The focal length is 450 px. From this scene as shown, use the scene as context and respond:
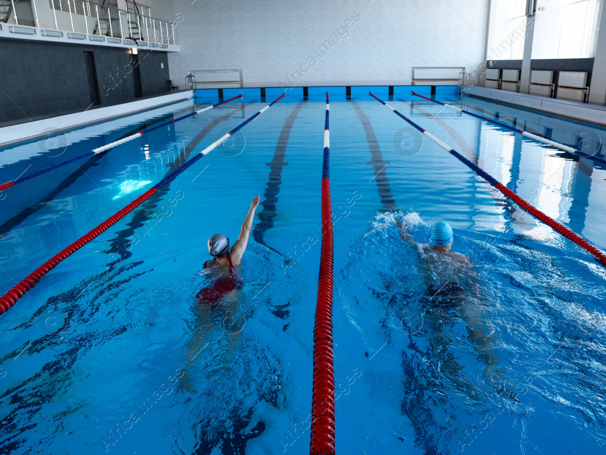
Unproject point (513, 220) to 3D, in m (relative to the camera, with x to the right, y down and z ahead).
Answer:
(2.02, -0.07, 4.18)

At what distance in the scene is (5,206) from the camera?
202 inches

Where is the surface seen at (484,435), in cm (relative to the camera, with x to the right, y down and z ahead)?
(78, 90, 188)

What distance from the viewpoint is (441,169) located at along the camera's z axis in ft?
20.2

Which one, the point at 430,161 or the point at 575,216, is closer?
the point at 575,216

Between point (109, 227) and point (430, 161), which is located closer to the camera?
point (109, 227)

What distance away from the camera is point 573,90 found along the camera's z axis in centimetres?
1131

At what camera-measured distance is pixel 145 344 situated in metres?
2.67

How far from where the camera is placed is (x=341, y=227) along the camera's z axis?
13.7 ft

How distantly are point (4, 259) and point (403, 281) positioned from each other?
127 inches

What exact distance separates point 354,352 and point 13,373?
1.85 m

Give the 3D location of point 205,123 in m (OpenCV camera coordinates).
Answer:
(-2.37, -2.54, 10.98)

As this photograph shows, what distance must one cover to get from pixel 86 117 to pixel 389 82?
12.6 meters

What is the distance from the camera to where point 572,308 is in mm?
2723

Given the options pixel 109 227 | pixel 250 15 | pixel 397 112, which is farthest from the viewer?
pixel 250 15

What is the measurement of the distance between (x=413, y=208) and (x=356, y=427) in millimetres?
2935

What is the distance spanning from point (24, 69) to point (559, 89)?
44.7 ft

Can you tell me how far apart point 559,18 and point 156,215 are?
14.6 metres

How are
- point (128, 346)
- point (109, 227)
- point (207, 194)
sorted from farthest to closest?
1. point (207, 194)
2. point (109, 227)
3. point (128, 346)

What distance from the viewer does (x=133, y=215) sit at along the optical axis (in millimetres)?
4747

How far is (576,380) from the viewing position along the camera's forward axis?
215cm

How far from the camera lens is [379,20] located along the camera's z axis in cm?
1857

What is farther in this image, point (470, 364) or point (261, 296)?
point (261, 296)
